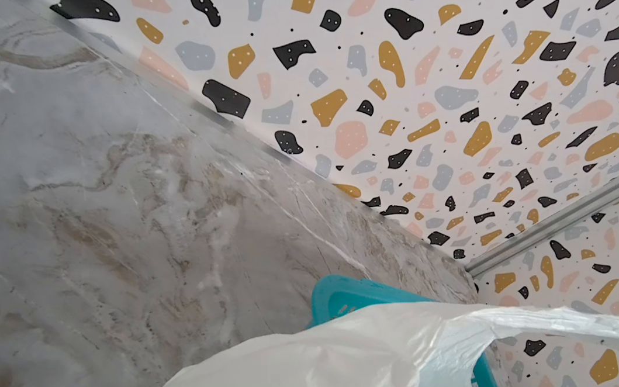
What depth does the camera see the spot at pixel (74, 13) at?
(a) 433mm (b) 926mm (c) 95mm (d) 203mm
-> a
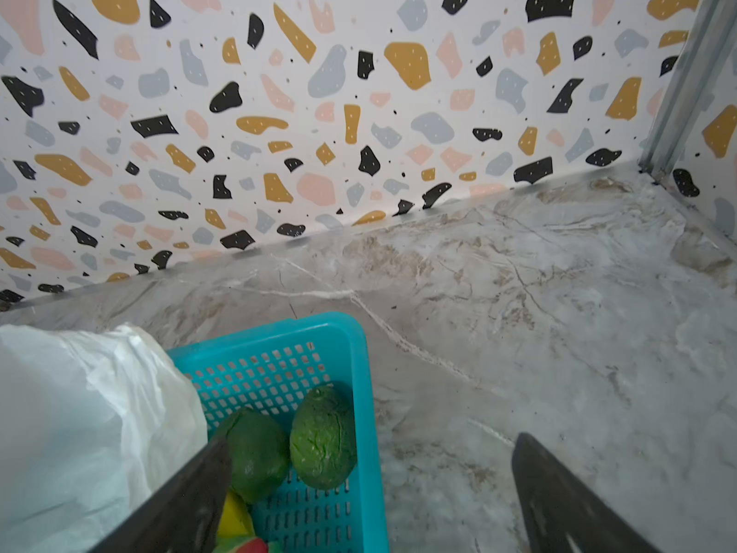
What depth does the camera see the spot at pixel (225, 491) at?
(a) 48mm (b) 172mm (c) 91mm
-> c
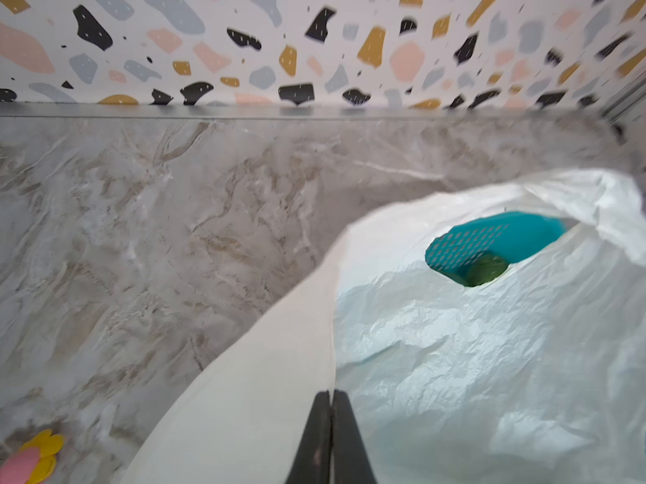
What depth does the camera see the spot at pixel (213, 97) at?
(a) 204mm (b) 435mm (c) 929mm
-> b
